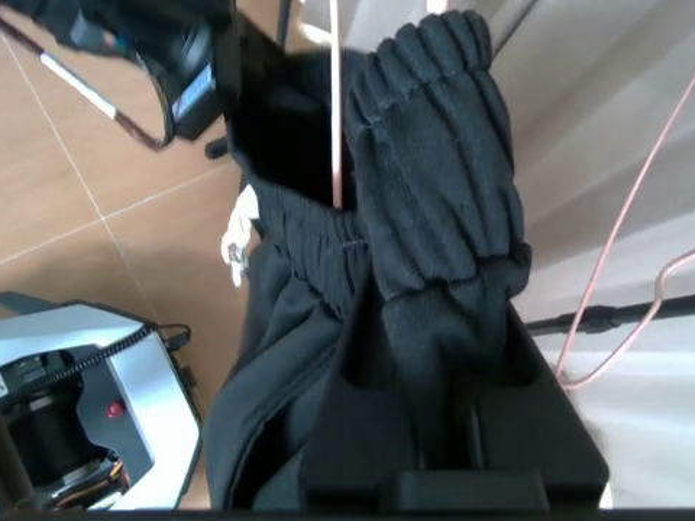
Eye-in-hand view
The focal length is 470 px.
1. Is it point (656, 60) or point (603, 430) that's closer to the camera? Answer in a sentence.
Between point (656, 60) and point (603, 430), the one more in the foreground is point (656, 60).
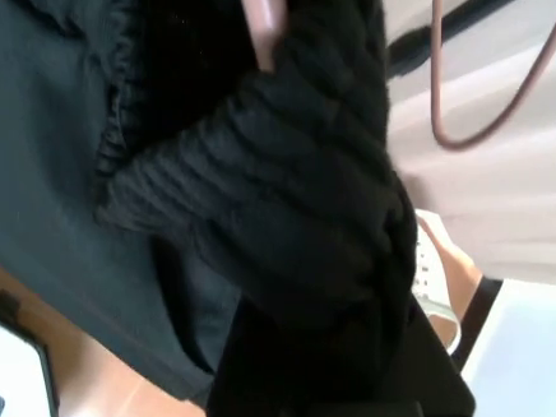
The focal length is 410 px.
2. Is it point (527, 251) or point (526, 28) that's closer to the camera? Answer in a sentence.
Between point (527, 251) and point (526, 28), the one more in the foreground is point (526, 28).
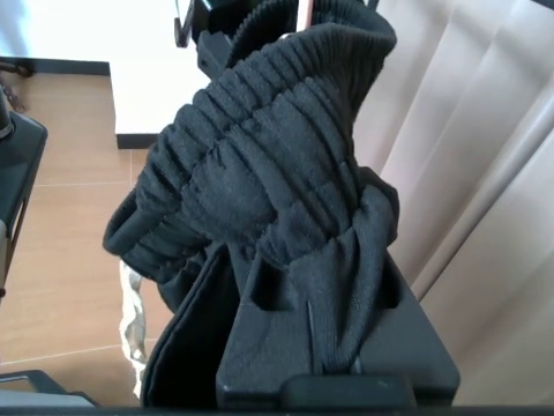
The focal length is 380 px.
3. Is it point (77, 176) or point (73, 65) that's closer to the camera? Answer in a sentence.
Between point (77, 176) and point (73, 65), the one more in the foreground is point (77, 176).
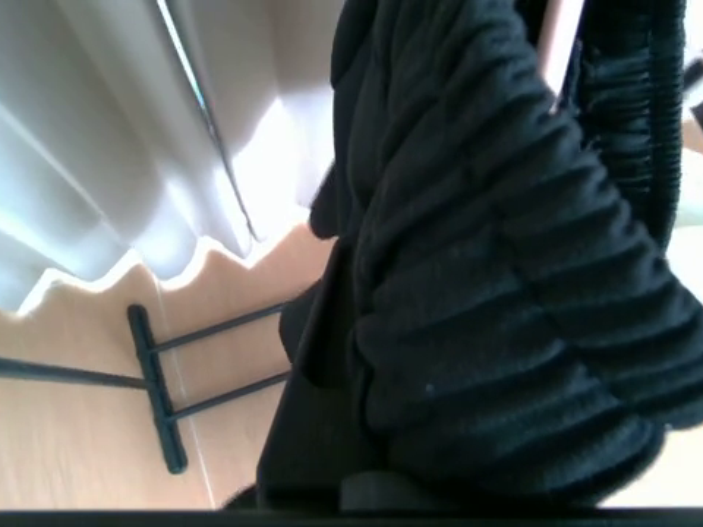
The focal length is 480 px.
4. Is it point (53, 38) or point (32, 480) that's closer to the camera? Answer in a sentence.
Between point (53, 38) and point (32, 480), the one more in the foreground is point (53, 38).
